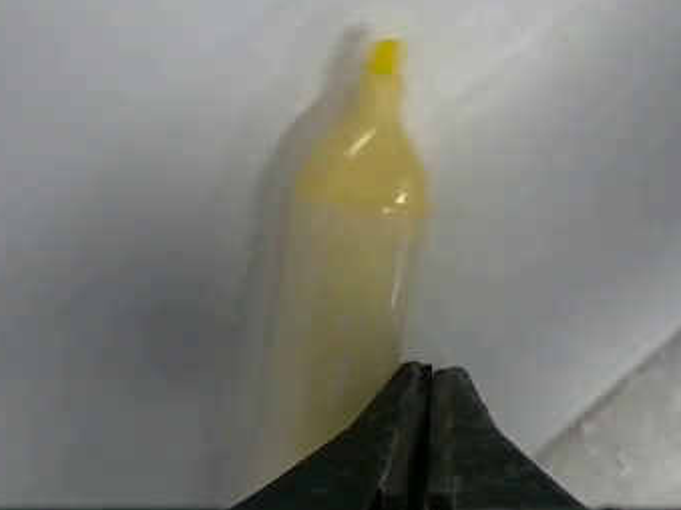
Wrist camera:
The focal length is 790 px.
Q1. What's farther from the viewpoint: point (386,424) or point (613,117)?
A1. Point (613,117).

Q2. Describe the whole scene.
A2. A blurry close-up shows a yellow object, shaped like a highlighter with a tapered end, on a smooth whitish surface. Dark pointed gripper jaws reach in from the bottom, and a greyish, mottled area is visible in the lower right corner.

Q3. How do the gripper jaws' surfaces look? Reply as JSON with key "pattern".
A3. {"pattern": "dark and mottled"}

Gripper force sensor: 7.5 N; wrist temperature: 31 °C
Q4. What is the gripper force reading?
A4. 7.5 N

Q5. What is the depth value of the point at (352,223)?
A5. 139mm.

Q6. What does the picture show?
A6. A yellow object with a narrow, brighter yellow tip lies on a pale surface, with dark gripper jaws at the bottom edge.

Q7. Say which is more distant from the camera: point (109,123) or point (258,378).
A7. Point (258,378).

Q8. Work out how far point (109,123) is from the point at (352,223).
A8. 41mm.

